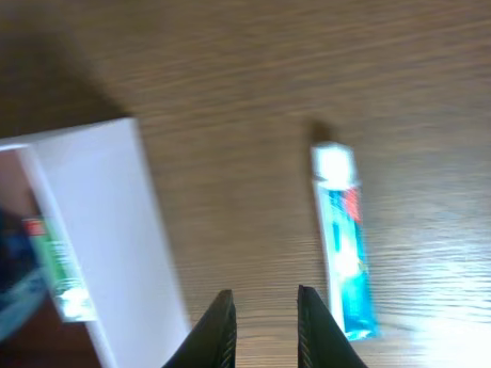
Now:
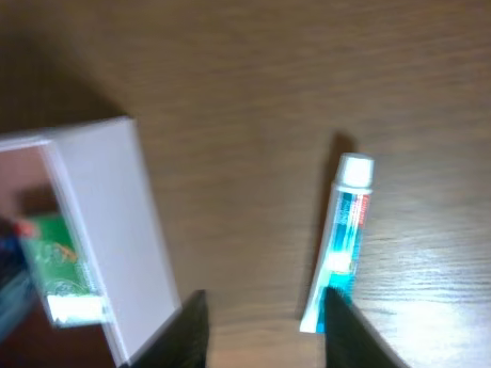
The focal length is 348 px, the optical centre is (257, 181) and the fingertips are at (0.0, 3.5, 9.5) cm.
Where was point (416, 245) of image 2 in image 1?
[439, 258]
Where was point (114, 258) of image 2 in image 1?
[103, 261]
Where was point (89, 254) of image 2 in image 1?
[71, 258]
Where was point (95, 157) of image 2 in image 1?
[83, 160]
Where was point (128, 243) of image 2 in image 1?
[122, 245]
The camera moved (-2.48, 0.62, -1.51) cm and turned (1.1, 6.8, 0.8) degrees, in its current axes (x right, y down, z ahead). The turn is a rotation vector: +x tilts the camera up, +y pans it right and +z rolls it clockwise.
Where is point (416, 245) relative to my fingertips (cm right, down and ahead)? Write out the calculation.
Match in image 1: (439, 258)
Lens distortion: small
Corrected for the turn = (439, 258) rotated by (-1.1, -6.8, -0.8) degrees = (391, 259)
Parallax in x = 391 - 416 = -25 px
Pixels from centre = 391 - 257 = 134 px
Depth = (focal length × move right - pixels from centre × move ahead) / parallax = (348 × (-2.48) - 134 × (-1.51)) / (-25) = (-863.04 - (-202.34)) / (-25) = -660.7 / (-25) = 26.4 cm
Right of the camera ≈ 12.2 cm
Down from the camera ≈ 5.0 cm
Offset = (right, down, depth) - fingertips = (12.2, 5.0, 26.4) - (0.0, 3.5, 9.5) = (12.2, 1.5, 16.9) cm
Between the fingers? no
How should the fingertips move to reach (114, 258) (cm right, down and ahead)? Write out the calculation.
Match in image 1: (103, 261)
Lens distortion: small
Corrected for the turn = (103, 261) rotated by (-1.1, -6.8, -0.8) degrees = (51, 276)
Parallax in x = 51 - 114 = -63 px
Pixels from centre = 51 - 257 = -206 px
Depth = (focal length × move right - pixels from centre × move ahead) / parallax = (348 × (-2.48) - (-206) × (-1.51)) / (-63) = (-863.04 - 311.06) / (-63) = -1174.1 / (-63) = 18.6 cm
Right of the camera = (x - centre x) × depth / focal length = (114 - 257) × 18.6 / 348 = -7.6 cm
Down from the camera = (y - centre y) × depth / focal length = (258 - 181) × 18.6 / 348 = 4.1 cm
Offset = (right, down, depth) - fingertips = (-7.6, 4.1, 18.6) - (0.0, 3.5, 9.5) = (-7.6, 0.6, 9.1) cm
Between the fingers? no
